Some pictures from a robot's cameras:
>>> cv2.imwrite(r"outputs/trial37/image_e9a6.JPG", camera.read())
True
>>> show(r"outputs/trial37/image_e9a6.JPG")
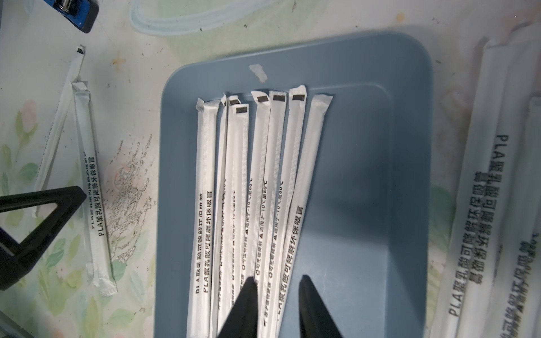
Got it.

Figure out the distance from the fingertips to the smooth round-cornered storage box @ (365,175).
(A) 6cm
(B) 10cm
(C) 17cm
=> (B) 10cm
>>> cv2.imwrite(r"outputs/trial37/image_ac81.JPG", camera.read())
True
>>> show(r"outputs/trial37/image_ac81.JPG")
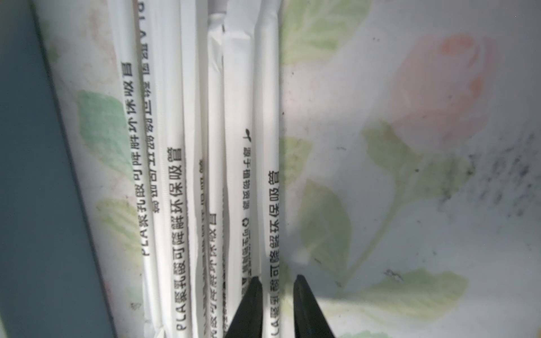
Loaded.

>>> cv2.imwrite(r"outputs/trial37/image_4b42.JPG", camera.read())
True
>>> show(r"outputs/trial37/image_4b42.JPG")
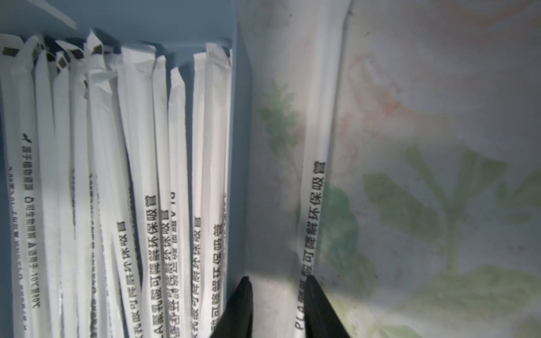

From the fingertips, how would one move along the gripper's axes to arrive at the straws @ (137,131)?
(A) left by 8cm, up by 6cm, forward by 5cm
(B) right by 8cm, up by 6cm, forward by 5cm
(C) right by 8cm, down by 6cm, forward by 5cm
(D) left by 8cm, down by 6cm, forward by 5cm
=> (A) left by 8cm, up by 6cm, forward by 5cm
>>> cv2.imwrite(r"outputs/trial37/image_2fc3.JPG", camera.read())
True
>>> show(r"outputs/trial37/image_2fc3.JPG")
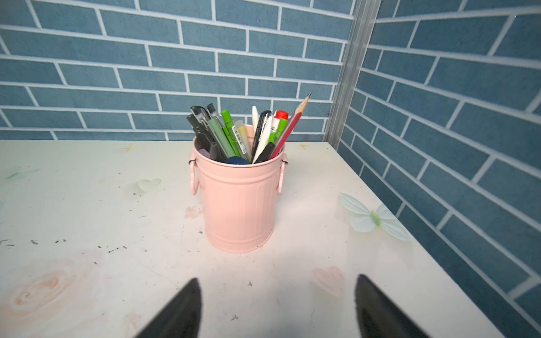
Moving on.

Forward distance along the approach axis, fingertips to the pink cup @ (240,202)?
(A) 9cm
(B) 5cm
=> (A) 9cm
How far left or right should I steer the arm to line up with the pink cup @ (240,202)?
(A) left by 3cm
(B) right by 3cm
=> (A) left by 3cm
